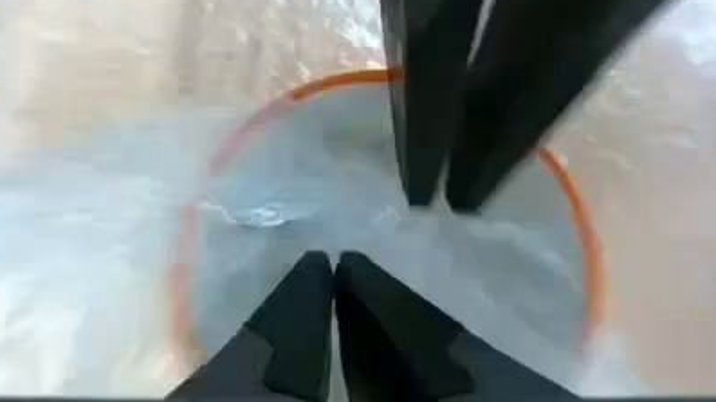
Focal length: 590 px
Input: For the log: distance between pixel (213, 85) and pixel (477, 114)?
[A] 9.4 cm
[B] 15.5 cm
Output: [A] 9.4 cm
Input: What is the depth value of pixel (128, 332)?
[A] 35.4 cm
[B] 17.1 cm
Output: [B] 17.1 cm
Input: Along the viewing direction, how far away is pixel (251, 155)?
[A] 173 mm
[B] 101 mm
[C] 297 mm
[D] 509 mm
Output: [A] 173 mm
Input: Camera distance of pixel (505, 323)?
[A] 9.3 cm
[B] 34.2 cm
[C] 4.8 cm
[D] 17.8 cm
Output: [D] 17.8 cm
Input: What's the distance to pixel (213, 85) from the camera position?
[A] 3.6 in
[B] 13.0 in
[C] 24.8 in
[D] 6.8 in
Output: [D] 6.8 in
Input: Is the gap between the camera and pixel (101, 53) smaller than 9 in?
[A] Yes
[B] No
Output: [A] Yes
